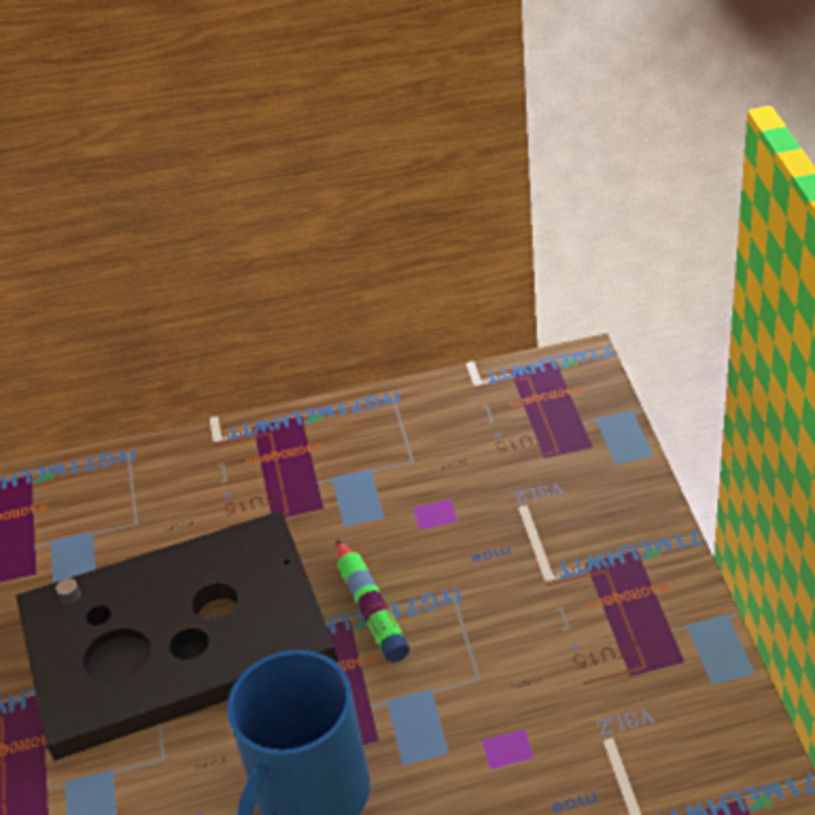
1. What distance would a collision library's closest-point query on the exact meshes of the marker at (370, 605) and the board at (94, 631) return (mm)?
24
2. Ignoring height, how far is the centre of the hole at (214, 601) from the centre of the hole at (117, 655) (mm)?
76
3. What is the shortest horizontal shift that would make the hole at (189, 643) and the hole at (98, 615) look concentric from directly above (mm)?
74
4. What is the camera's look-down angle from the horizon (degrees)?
44
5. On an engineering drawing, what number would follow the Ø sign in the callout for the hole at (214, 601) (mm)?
33
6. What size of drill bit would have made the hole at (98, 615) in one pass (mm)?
18
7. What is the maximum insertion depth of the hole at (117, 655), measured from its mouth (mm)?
10
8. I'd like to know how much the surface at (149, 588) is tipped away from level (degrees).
0
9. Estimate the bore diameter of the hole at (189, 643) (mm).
28
